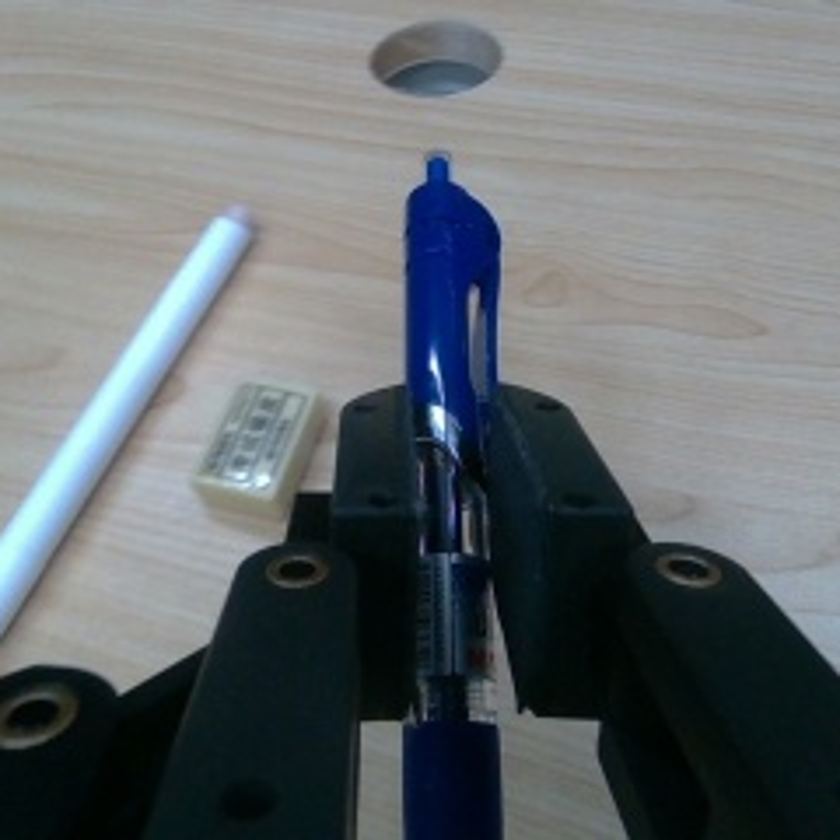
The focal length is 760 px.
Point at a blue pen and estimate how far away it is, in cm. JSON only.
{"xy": [446, 316], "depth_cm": 10.1}
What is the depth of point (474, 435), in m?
0.098
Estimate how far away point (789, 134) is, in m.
0.243
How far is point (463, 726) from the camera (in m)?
0.081
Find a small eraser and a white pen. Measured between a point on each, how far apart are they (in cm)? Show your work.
Small eraser: pixel (257, 432), depth ≈ 18.4 cm
White pen: pixel (99, 428), depth ≈ 19.2 cm
Gap across the image ≈ 4.1 cm
Depth gap = 19.2 − 18.4 = 0.8 cm
Straight-line distance = √(gap across the image² + depth gap²) = √(4.1² + 0.8²) = 4.2 cm
